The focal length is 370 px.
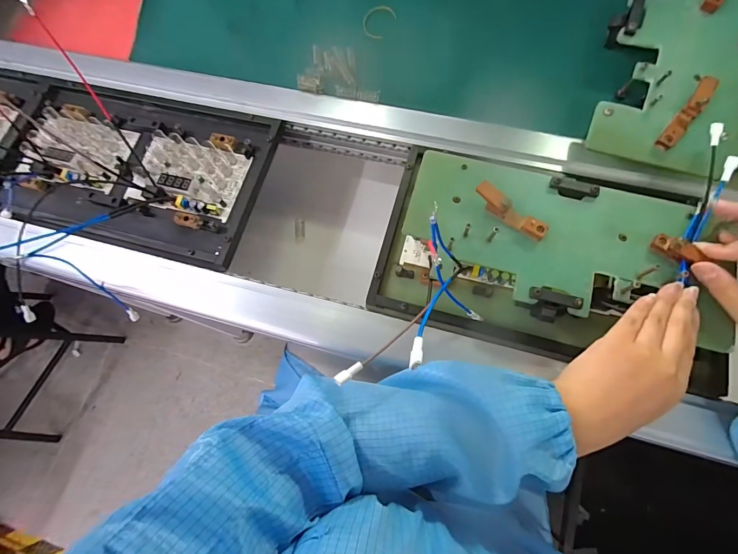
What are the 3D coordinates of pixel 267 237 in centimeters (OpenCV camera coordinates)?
(-14.4, -5.7, 53.3)

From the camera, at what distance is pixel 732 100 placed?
0.363 m

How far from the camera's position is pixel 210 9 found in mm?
513

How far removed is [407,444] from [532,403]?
3.59 inches

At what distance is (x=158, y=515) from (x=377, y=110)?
1.423ft

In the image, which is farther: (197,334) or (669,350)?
(197,334)

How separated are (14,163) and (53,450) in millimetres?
1007

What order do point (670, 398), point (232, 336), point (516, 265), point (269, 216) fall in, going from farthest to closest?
point (232, 336)
point (269, 216)
point (516, 265)
point (670, 398)

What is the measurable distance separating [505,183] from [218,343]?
1032 mm

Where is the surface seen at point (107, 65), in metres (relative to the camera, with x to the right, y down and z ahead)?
(-0.344, -0.279, 0.497)

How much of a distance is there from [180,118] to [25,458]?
3.820 feet

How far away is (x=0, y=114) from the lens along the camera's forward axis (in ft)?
1.723

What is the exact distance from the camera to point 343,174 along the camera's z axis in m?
0.560

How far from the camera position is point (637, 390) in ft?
0.869

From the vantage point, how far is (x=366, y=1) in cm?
46.5

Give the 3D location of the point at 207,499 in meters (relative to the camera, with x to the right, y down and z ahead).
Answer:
(-0.087, 0.120, 0.199)

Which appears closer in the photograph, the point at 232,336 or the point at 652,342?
the point at 652,342

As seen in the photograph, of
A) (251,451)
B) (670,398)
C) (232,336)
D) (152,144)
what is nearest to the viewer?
(251,451)

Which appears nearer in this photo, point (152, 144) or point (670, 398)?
point (670, 398)

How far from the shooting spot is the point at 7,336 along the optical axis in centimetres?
93.3

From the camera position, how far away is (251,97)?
1.587ft

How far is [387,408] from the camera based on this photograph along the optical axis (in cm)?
27.6

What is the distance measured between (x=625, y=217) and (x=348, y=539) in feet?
1.179
